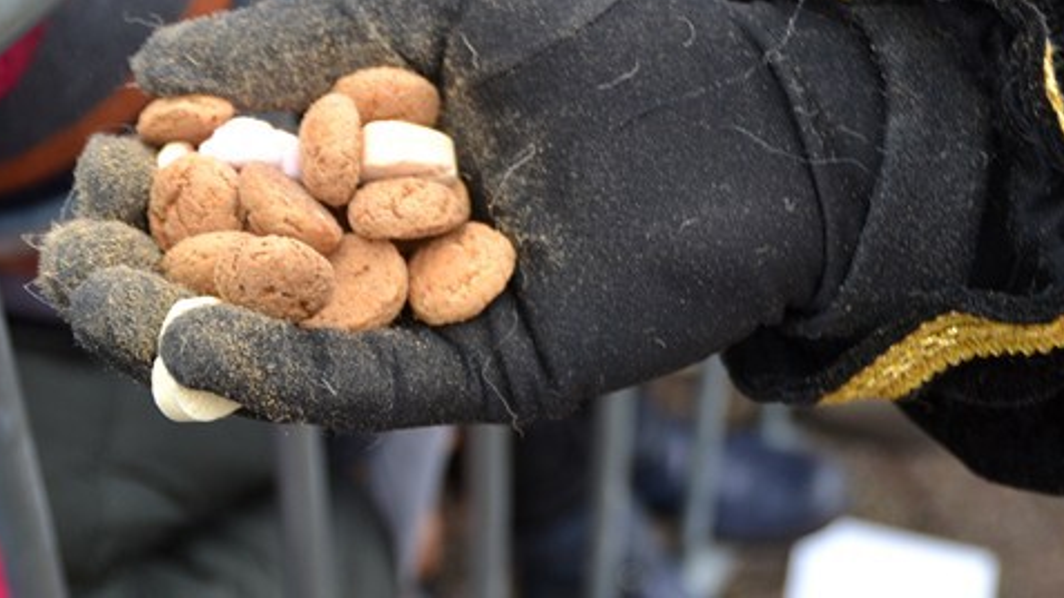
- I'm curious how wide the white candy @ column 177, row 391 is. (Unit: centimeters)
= 1.5
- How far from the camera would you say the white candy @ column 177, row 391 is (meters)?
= 0.415
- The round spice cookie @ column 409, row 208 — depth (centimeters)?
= 44.6
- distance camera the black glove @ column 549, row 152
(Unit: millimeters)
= 467
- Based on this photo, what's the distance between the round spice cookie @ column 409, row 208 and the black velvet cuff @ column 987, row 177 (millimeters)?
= 114
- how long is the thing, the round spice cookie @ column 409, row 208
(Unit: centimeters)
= 2.3
